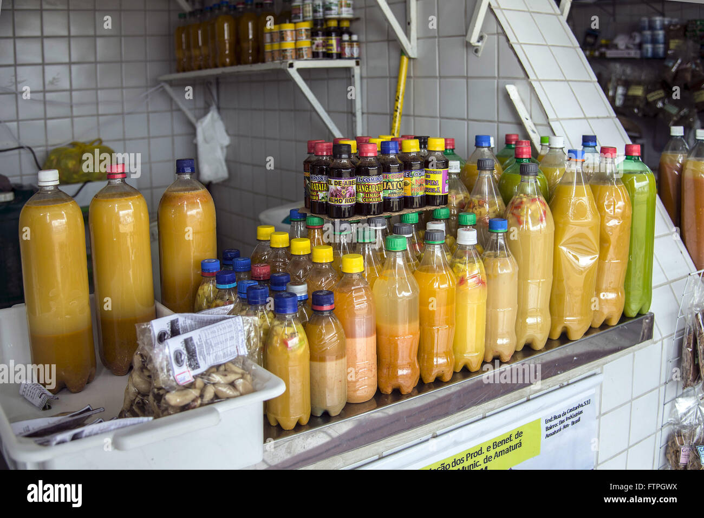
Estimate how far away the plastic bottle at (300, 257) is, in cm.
138.0
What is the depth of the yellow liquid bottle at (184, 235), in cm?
146.5
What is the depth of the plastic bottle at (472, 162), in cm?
181.1
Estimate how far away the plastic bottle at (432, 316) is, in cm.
138.7
